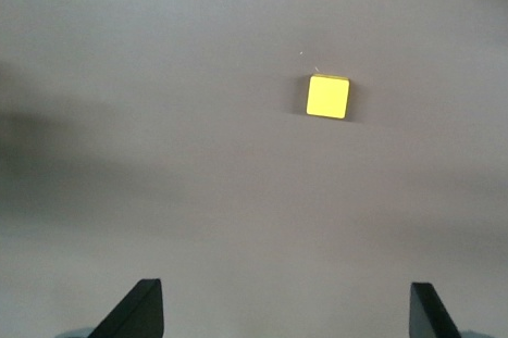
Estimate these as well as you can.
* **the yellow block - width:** 5.0 centimetres
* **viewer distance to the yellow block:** 53.8 centimetres
